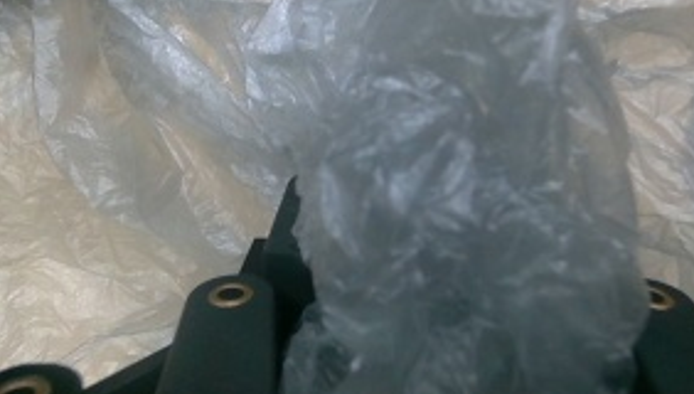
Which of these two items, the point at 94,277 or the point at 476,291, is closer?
the point at 476,291

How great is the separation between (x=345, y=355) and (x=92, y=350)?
0.271ft

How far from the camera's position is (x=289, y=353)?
0.076m

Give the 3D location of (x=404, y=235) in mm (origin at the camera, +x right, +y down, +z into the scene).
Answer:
(8, 5, 77)

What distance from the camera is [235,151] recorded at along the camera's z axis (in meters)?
0.162

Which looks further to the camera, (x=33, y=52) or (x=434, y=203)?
(x=33, y=52)

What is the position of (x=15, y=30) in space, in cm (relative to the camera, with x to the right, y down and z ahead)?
(-12.1, -6.1, 19.5)

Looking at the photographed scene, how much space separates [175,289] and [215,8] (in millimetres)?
96

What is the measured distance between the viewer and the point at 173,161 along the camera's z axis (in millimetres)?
167

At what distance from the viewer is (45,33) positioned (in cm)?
19.0

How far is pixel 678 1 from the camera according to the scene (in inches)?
6.96

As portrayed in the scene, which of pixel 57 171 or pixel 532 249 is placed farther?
pixel 57 171

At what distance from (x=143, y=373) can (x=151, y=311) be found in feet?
0.235

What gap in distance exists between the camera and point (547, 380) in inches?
2.69

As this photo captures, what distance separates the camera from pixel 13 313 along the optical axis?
141 millimetres

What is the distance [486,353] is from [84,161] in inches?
5.86

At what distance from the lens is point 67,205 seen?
0.551ft

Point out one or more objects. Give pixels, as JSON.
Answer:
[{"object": "bag", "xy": [456, 163]}]
